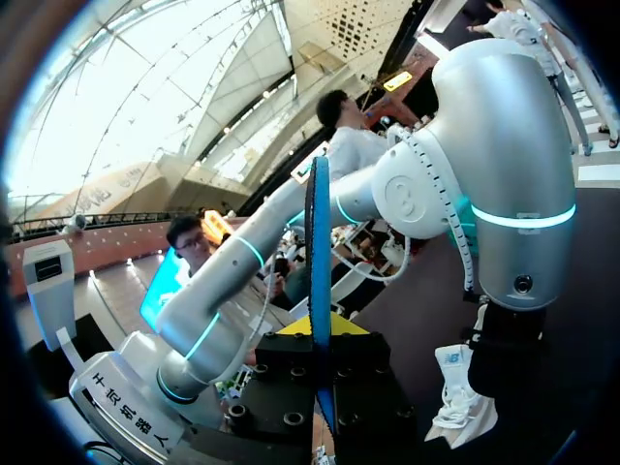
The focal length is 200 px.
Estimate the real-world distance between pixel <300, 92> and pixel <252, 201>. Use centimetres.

The distance is about 426.2cm.

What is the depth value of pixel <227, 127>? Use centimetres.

Roughly 463.1cm.

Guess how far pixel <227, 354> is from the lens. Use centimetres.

I'd say 29.5cm.

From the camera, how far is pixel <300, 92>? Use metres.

The depth is 5.362m.

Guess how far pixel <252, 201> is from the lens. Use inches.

It's 281.1in away.

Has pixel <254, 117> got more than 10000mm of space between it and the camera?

Nope.

